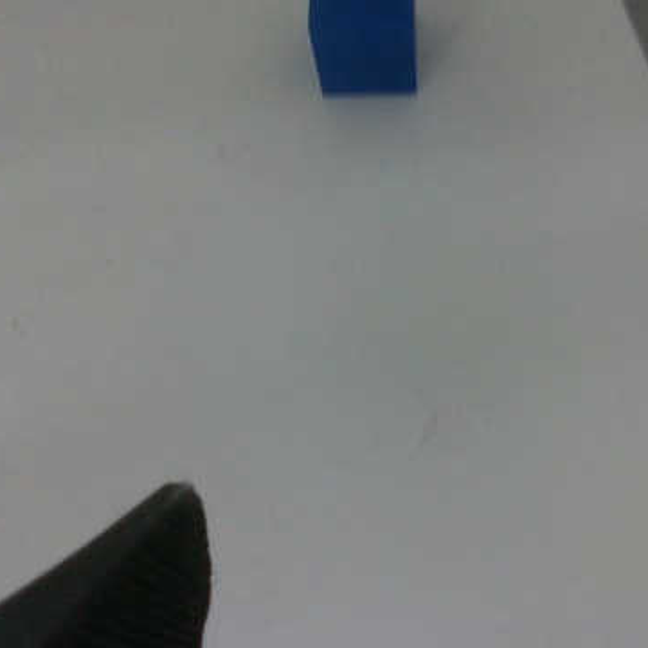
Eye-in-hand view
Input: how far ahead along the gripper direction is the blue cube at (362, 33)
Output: 30.5 cm.
